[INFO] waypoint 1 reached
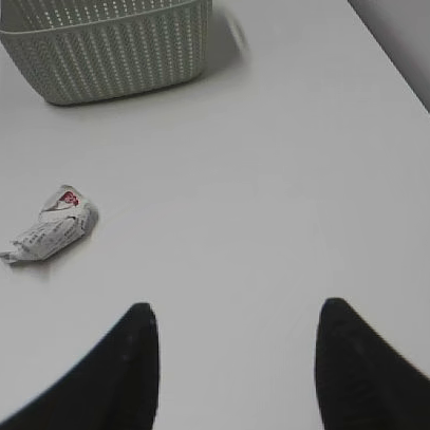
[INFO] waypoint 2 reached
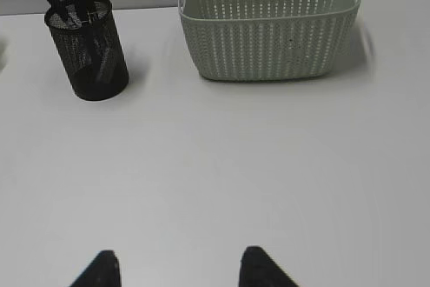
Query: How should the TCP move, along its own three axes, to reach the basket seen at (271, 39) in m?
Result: 0.104 m to the right, 0.033 m up and 0.381 m forward in the hand's frame.
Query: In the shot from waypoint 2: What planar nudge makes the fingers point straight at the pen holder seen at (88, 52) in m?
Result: 0.097 m to the left and 0.017 m up.
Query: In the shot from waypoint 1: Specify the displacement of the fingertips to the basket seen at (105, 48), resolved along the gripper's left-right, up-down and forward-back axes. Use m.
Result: The fingertips need to go 0.108 m to the left, 0.033 m up and 0.379 m forward.
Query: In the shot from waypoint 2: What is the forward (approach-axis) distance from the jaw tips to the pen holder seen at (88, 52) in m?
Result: 0.410 m.
